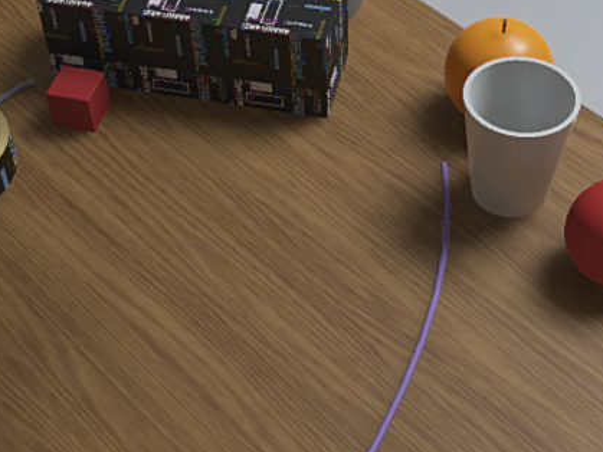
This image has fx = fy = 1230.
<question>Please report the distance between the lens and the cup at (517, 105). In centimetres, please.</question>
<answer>76.7</answer>
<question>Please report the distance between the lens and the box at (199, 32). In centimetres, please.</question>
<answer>80.2</answer>
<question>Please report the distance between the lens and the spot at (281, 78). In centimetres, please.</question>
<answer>81.5</answer>
